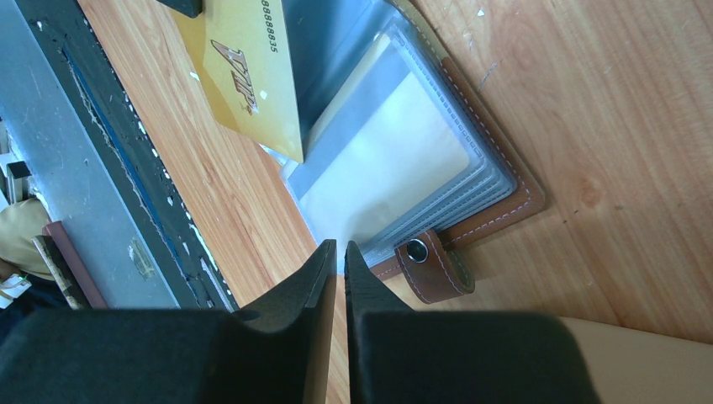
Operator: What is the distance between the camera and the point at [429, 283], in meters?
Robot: 0.140 meters
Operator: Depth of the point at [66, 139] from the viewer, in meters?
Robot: 0.430 meters
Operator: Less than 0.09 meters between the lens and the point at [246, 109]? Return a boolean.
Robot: false
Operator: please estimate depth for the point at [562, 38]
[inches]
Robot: 3.9 inches
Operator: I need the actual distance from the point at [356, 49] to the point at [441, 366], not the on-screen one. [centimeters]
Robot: 12.0 centimeters
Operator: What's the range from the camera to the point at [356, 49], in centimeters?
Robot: 12.9 centimeters
